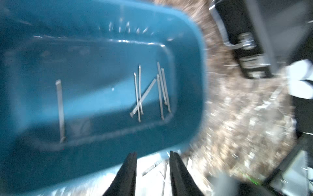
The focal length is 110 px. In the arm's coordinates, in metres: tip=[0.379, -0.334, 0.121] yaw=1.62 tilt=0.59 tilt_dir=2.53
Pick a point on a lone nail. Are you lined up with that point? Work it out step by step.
Lone nail: pixel (60, 110)
Going straight down, the gripper lands at: (132, 126)
Error right in the image ~ -0.097 m
Error up in the image ~ 0.032 m
Image right, in the arm's axes = (cos(yaw), sin(yaw)) = (cos(1.62), sin(1.62)) = (-0.049, 0.999)
Image up, in the arm's axes = (-sin(yaw), cos(yaw)) = (-0.999, -0.049)
Move = error right * image right + error up * image up = -0.097 * (-0.049, 0.999) + 0.032 * (-0.999, -0.049) = (-0.027, -0.098) m
Target = tip + move = (0.379, -0.334) + (-0.027, -0.098) = (0.352, -0.432) m
Distance to move = sqrt((-0.027)**2 + (-0.098)**2) = 0.102 m
Lined up (within 0.02 m)? 0.102 >= 0.02, so no
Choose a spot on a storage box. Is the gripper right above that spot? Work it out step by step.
Storage box: pixel (84, 56)
Going straight down, the gripper lands at: (132, 126)
Error right in the image ~ -0.067 m
Error up in the image ~ 0.101 m
Image right, in the arm's axes = (cos(yaw), sin(yaw)) = (cos(1.62), sin(1.62)) = (-0.049, 0.999)
Image up, in the arm's axes = (-sin(yaw), cos(yaw)) = (-0.999, -0.049)
Move = error right * image right + error up * image up = -0.067 * (-0.049, 0.999) + 0.101 * (-0.999, -0.049) = (-0.098, -0.072) m
Target = tip + move = (0.379, -0.334) + (-0.098, -0.072) = (0.281, -0.406) m
Distance to move = sqrt((-0.098)**2 + (-0.072)**2) = 0.122 m
Lined up (within 0.02 m)? 0.122 >= 0.02, so no
